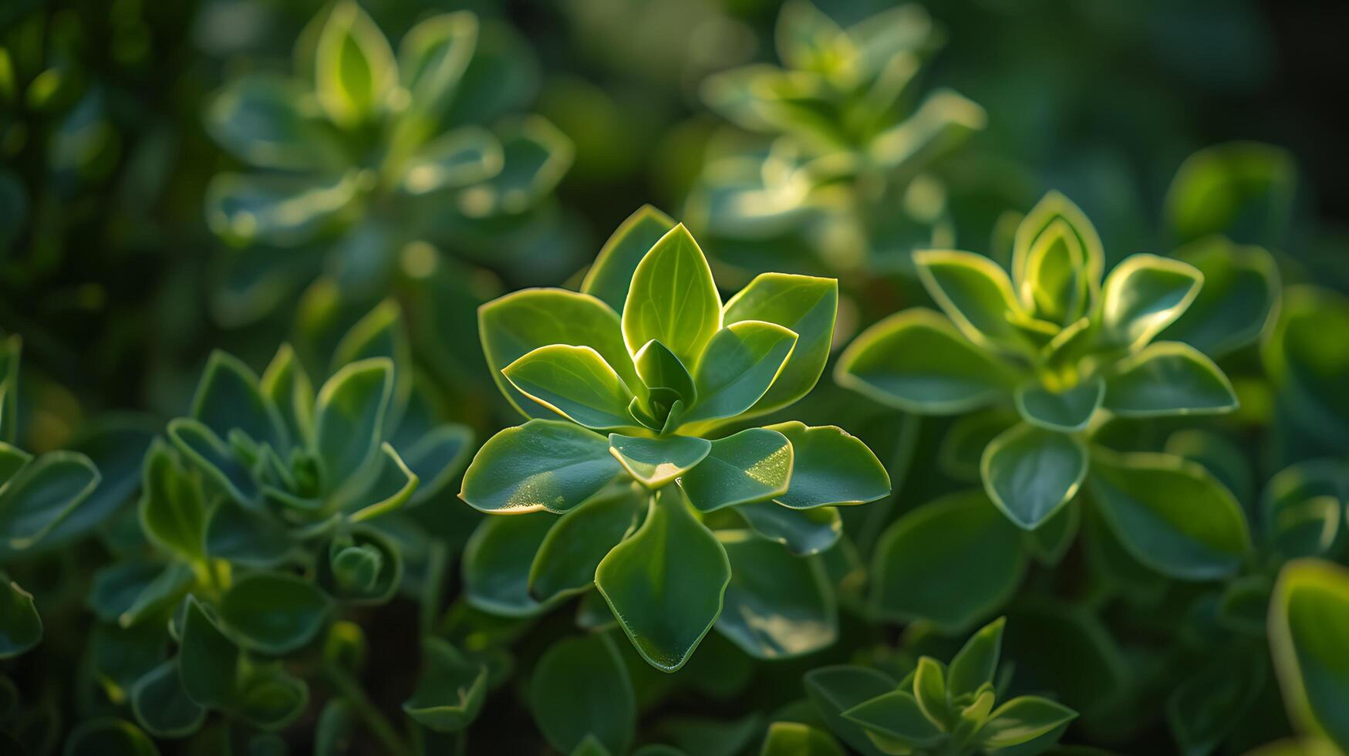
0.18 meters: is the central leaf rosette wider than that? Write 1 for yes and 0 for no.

0

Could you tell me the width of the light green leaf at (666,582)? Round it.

Approximately 0.02 meters

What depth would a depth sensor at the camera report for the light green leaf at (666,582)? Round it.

Approximately 0.27 meters

